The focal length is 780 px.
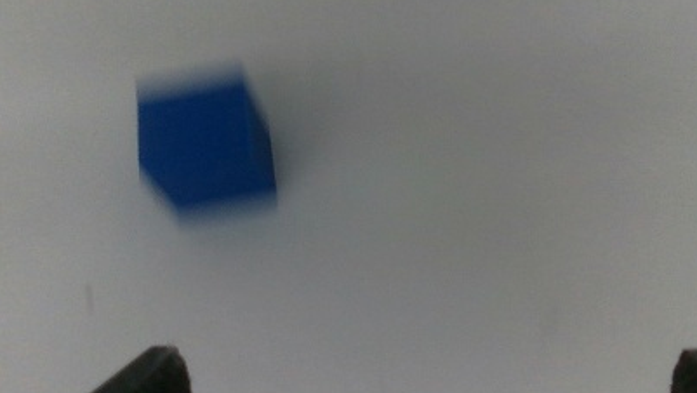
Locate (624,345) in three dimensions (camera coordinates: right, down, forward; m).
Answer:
(0.118, 0.064, 0.333)

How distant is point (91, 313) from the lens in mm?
377

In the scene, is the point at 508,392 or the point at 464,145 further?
the point at 464,145

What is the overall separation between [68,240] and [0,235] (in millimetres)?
36

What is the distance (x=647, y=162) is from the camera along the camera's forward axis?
1.195 feet

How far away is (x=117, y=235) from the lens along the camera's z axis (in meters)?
0.392

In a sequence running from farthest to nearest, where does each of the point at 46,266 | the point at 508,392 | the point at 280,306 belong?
the point at 46,266, the point at 280,306, the point at 508,392

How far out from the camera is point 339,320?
357 mm

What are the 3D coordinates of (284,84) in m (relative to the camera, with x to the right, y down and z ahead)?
(-0.034, -0.059, 0.413)

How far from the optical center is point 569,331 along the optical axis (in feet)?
1.111

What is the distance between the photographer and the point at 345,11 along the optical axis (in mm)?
426

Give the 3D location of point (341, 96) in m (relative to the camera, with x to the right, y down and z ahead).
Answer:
(-0.004, -0.051, 0.404)

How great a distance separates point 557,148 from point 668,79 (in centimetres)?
6.7

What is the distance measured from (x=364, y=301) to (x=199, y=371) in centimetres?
8.0

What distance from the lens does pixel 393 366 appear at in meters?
0.345

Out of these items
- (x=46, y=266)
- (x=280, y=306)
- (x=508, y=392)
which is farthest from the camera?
(x=46, y=266)

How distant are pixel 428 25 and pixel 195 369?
20.9 cm

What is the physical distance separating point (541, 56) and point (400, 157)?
9.0 centimetres

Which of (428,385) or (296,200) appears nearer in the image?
(428,385)

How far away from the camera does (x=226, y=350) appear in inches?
14.16

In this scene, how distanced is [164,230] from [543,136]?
0.190 meters

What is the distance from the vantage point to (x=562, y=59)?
0.394 metres
